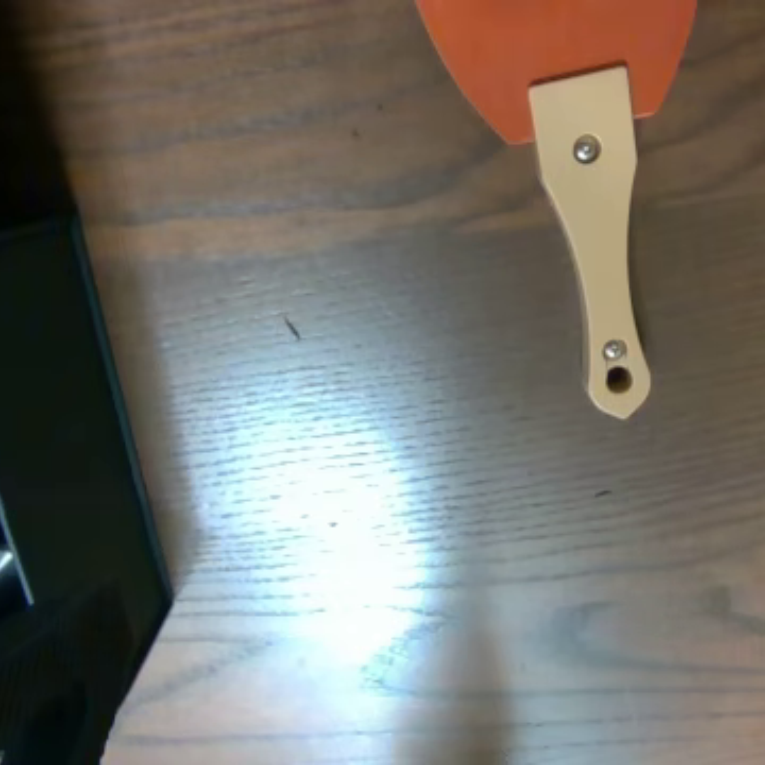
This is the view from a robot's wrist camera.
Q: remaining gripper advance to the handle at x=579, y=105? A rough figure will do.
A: ~18cm
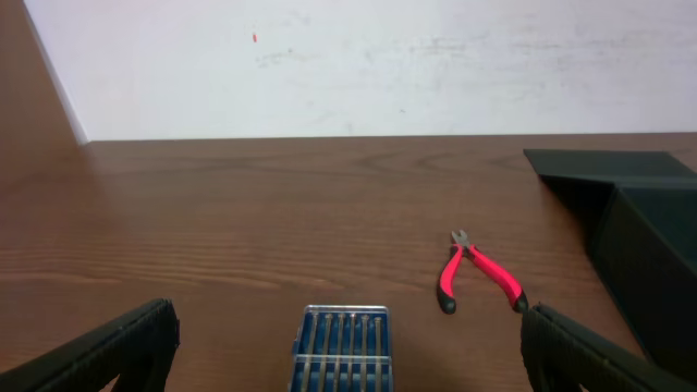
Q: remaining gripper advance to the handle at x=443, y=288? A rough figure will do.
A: ~17cm
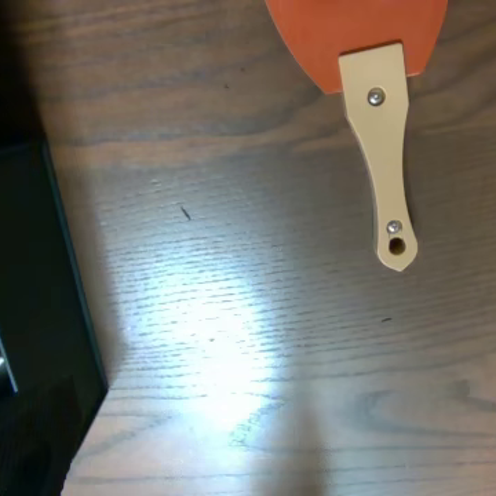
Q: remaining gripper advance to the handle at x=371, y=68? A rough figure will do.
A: ~18cm
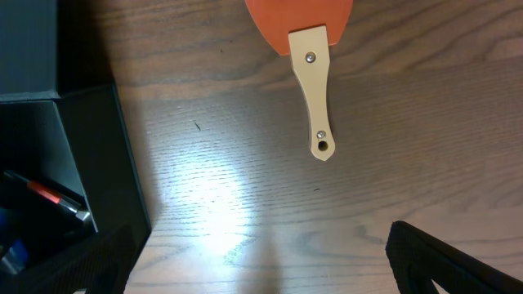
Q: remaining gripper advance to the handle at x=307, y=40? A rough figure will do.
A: ~18cm
